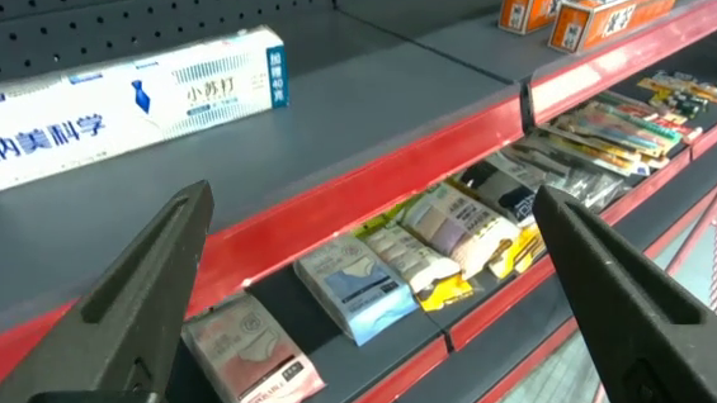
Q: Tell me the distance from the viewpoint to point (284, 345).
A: That's 0.600 meters.
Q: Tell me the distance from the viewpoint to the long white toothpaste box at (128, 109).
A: That's 0.292 meters.
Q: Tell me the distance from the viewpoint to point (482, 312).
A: That's 0.721 meters.
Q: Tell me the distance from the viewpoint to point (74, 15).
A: That's 0.412 meters.
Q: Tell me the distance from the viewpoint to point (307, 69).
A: That's 0.425 meters.
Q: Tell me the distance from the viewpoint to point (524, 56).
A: That's 0.434 meters.
